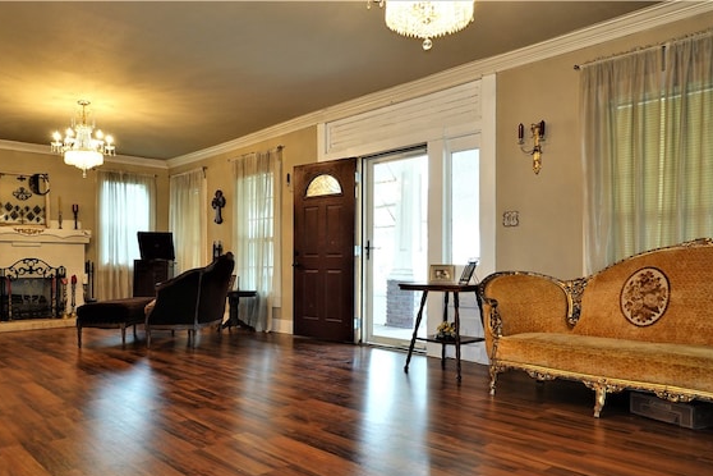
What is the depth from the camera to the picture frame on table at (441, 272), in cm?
464.8
